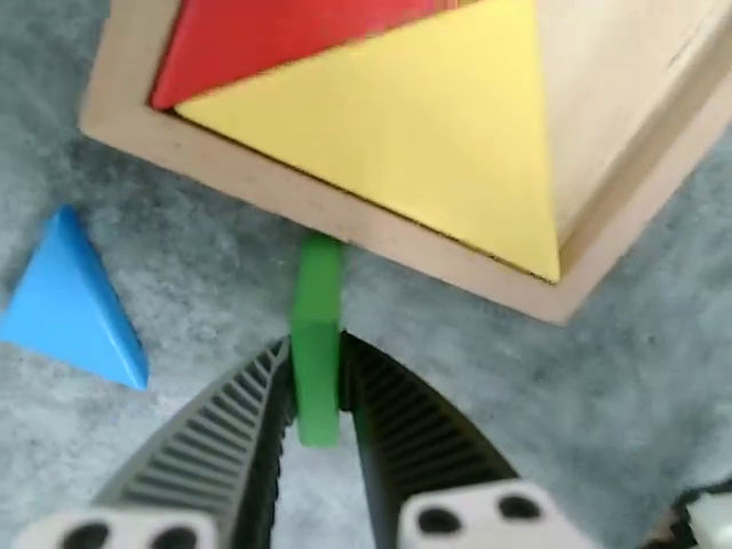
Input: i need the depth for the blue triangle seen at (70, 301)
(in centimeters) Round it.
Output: 11 cm
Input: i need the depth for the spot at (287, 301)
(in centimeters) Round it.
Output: 12 cm
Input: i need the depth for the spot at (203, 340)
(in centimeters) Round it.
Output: 13 cm
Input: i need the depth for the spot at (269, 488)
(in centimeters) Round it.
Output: 9 cm
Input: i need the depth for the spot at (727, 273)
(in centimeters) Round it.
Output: 14 cm
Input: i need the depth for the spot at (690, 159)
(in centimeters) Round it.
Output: 11 cm
